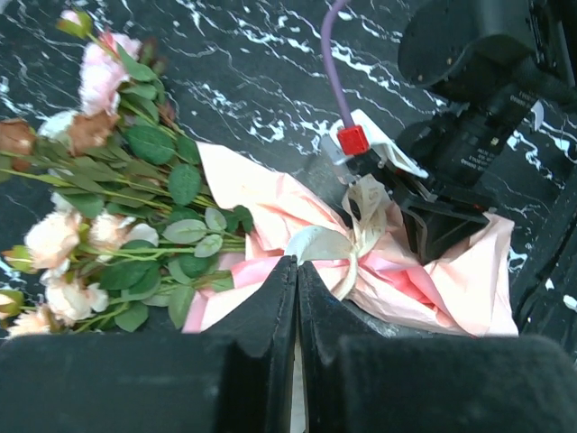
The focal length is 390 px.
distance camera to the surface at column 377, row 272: 359 mm
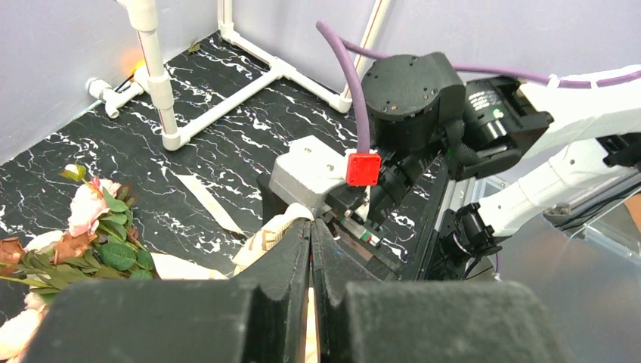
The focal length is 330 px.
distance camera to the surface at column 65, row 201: 543 mm
